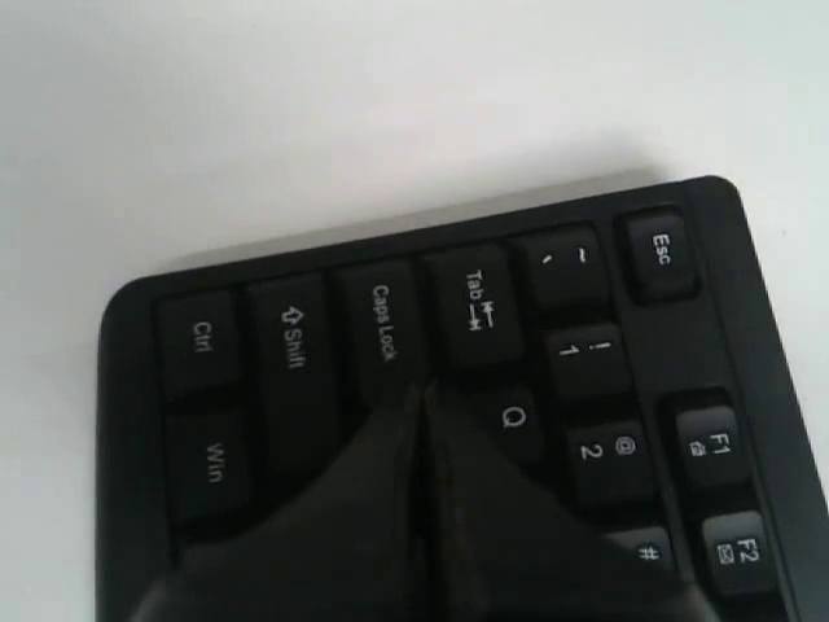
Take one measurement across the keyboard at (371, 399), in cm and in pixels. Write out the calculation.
Real size: about 13.7 cm
Opposite edges: (99, 399), (795, 399)
Size in pixels = 795 - 99 = 696 px
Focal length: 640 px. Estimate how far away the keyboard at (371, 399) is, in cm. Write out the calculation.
Distance = focal length * real size / size in pixels = 640 * 13.7 / 696 = 12.6 cm
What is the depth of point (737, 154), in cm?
14.9
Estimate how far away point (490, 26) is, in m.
0.158
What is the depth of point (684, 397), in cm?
12.1
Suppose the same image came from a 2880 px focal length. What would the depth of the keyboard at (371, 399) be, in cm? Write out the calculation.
Distance = focal length * real size / size in pixels = 2880 * 13.7 / 696 = 56.7 cm
